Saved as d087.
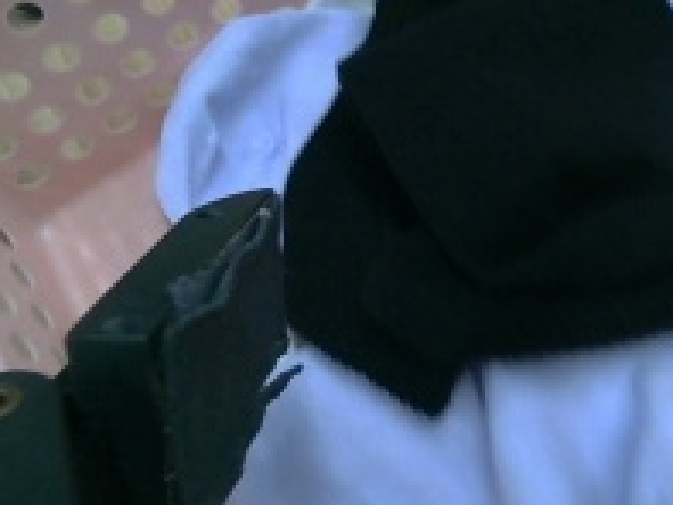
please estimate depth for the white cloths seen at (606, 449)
approximately 17.2 cm

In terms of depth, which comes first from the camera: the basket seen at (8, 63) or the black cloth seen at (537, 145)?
the black cloth

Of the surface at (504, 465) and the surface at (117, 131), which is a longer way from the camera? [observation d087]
the surface at (117, 131)

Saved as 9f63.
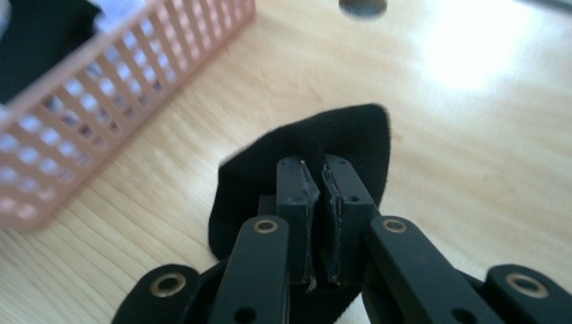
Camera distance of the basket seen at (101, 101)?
approximately 19.3 cm

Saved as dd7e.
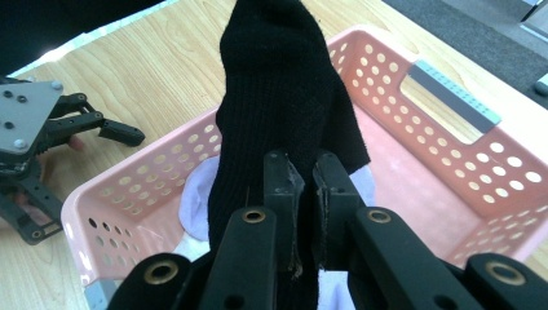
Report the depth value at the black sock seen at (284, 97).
approximately 10.9 cm

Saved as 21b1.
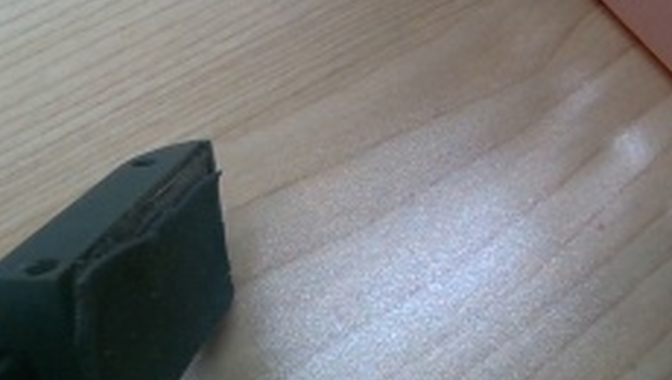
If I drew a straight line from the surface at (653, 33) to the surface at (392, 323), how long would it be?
approximately 7.0 cm

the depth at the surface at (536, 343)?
approximately 9.6 cm

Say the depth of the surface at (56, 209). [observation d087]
approximately 25.4 cm

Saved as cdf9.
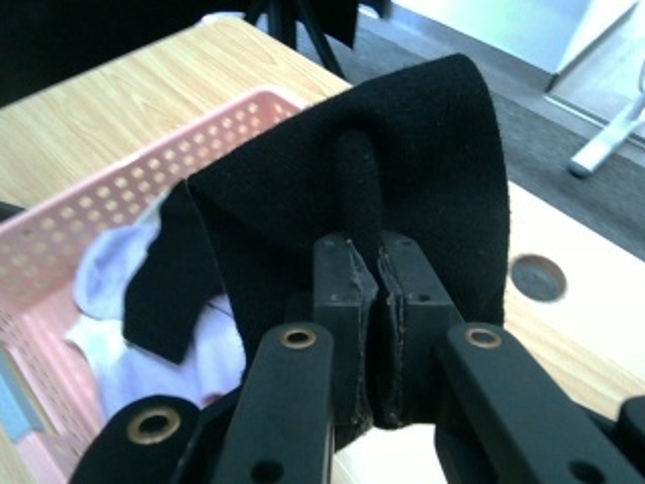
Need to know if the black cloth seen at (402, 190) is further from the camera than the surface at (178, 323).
no

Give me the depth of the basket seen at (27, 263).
approximately 32.7 cm

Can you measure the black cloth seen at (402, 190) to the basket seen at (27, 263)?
approximately 32.2 cm

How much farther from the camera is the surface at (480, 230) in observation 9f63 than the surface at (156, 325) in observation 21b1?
11.8 cm

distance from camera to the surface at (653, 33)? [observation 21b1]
approximately 10.8 cm

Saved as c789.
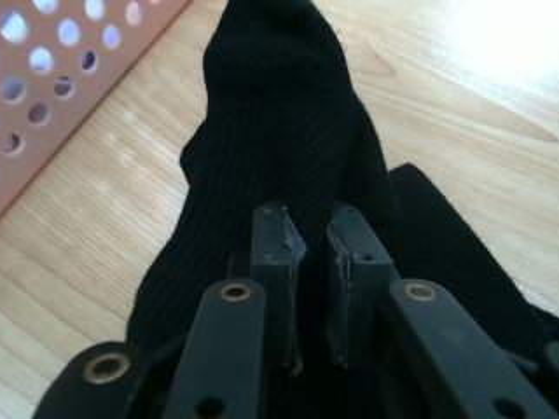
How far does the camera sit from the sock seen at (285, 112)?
approximately 11.1 cm

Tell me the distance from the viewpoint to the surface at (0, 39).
approximately 12.0 cm

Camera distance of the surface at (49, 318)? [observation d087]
approximately 22.6 cm

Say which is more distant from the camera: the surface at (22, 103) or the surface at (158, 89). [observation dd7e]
the surface at (158, 89)

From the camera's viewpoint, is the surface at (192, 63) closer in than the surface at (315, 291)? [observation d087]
no

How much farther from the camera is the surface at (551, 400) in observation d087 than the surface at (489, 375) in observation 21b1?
8.7 cm

